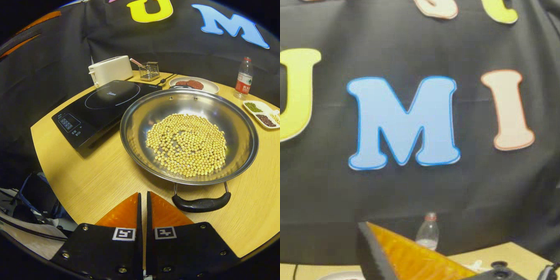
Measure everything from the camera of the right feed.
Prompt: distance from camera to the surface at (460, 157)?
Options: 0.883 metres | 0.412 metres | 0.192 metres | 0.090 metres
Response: 0.883 metres

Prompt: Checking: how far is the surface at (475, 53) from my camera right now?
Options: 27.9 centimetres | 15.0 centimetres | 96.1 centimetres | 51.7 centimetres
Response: 96.1 centimetres

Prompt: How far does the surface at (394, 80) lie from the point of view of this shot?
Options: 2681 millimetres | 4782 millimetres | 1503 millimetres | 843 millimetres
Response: 843 millimetres

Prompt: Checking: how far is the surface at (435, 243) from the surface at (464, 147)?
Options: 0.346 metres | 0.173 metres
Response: 0.346 metres

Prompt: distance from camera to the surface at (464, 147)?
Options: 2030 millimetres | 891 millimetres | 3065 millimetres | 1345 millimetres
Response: 891 millimetres

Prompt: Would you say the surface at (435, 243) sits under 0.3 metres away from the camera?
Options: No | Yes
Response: No

